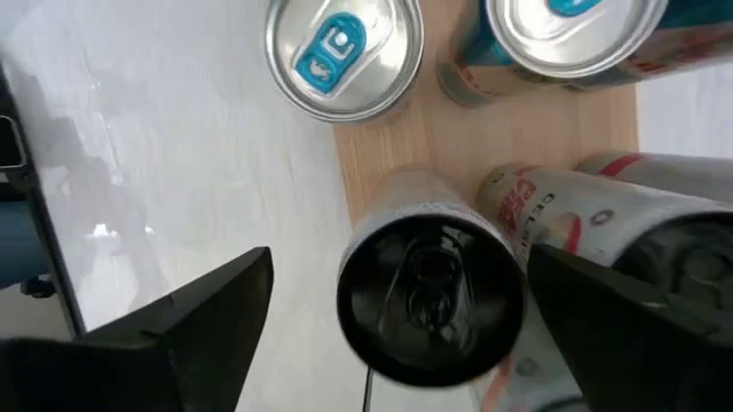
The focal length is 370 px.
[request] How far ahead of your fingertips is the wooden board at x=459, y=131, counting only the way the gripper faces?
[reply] Approximately 5.8 inches
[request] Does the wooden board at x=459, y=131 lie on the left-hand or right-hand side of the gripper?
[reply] Right
